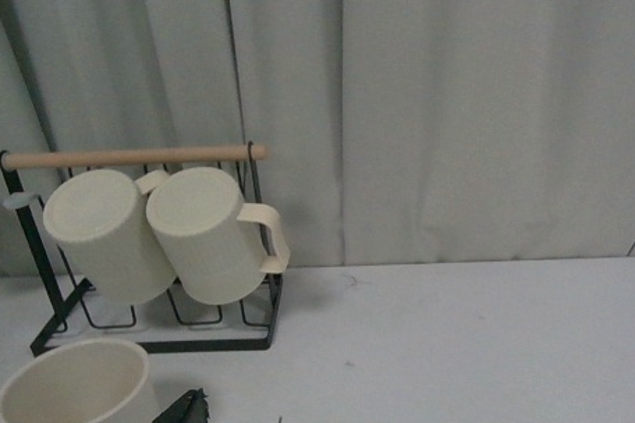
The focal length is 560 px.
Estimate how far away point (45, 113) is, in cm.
53.0
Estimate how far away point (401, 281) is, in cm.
62.2
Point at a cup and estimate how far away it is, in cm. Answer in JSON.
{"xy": [202, 220], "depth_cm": 42.3}
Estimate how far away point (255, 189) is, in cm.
49.6
